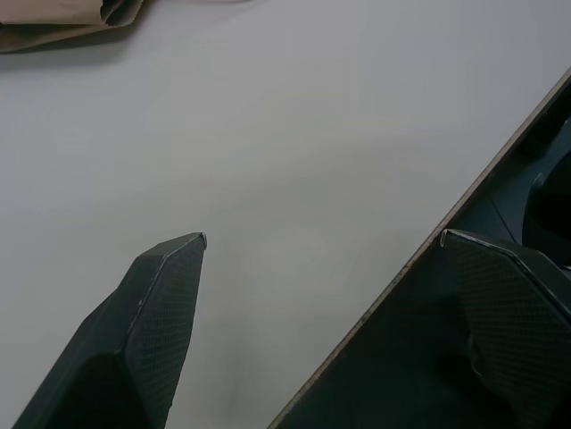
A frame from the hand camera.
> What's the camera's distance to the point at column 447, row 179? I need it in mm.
132 mm
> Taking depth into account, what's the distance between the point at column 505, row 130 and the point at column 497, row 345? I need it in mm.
99 mm
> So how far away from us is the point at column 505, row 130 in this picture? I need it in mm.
139 mm
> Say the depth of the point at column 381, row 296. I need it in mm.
116 mm
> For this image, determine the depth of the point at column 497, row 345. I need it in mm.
74 mm
